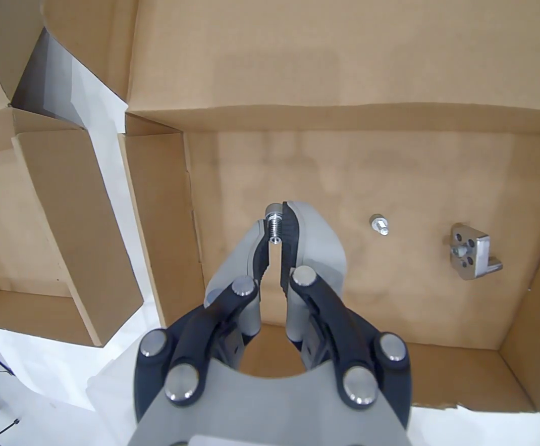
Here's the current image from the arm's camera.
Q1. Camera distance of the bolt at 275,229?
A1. Somewhere near 124 millimeters.

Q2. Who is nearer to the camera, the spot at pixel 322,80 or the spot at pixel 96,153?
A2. Closer: the spot at pixel 322,80

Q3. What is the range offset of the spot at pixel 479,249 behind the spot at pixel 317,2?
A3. by 55 millimeters

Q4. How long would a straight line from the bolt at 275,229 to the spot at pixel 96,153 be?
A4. Best guess: 215 millimeters.

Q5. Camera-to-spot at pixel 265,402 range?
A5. Looks like 57 millimeters.

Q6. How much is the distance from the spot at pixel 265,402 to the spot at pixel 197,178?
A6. Looks like 189 millimeters.

